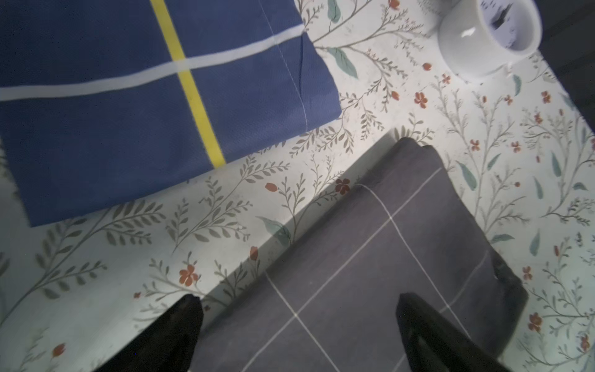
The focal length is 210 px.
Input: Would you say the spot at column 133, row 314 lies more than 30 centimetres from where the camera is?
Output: no
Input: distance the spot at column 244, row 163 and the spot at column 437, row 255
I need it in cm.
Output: around 17.4 centimetres
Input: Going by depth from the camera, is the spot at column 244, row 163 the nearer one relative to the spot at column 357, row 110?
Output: yes
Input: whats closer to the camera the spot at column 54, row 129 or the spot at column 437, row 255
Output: the spot at column 54, row 129
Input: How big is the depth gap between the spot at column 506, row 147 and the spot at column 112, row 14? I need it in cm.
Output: around 9.9 centimetres
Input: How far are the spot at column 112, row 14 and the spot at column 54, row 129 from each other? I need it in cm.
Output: around 8.0 centimetres
